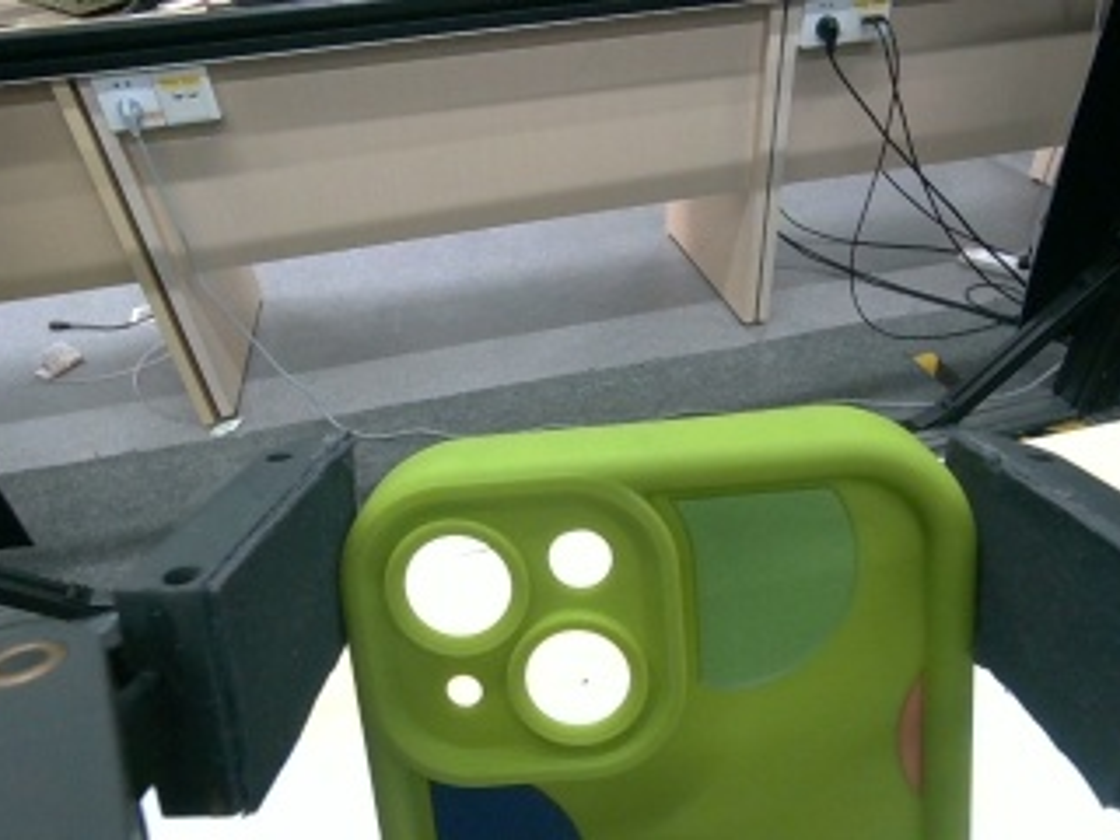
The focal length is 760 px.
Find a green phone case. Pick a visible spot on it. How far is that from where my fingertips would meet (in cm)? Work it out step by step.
Where the fingertips would meet: at (648, 471), depth ≈ 11.4 cm
Green phone case: at (754, 579), depth ≈ 8.0 cm
Ahead = object depth - fingertip depth = 8.0 - 11.4 = -3.4 cm
Right of the fingertips ≈ 0.8 cm
Down from the fingertips ≈ 0.9 cm
Total distance = √(ahead² + right² + down²) = √((-3.4)² + 0.8² + 0.9²) = 3.6 cm
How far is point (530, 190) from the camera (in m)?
1.51
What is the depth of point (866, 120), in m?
1.52
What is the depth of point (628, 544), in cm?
7.8
